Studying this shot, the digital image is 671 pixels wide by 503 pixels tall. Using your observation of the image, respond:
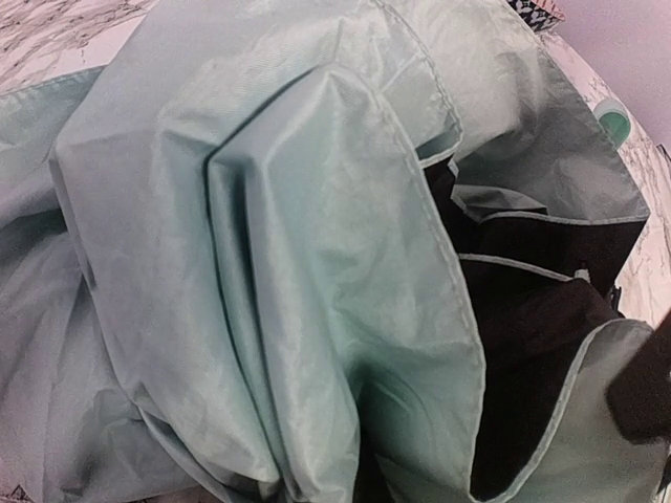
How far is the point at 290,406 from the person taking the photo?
0.054 m

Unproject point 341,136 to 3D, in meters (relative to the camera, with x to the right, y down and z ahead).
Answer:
(0.000, -0.021, 0.057)

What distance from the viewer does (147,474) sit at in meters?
0.085

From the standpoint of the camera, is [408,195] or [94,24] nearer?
[408,195]

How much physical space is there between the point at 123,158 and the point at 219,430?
0.048 meters

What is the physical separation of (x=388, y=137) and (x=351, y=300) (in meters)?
0.030

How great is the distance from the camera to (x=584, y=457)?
66mm

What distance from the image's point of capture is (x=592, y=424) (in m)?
0.067

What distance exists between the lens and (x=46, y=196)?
0.316ft

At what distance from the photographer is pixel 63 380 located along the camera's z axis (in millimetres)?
86

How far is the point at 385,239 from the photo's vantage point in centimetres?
6.2

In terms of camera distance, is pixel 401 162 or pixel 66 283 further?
pixel 66 283

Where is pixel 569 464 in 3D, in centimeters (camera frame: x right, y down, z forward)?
(5.7, 5.2, 6.6)

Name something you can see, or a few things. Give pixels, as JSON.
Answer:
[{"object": "small green handle", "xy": [613, 117]}]

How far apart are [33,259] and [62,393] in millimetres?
50

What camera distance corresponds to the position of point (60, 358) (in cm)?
8.9

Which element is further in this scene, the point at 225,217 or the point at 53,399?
the point at 53,399

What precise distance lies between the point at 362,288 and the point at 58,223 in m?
0.115
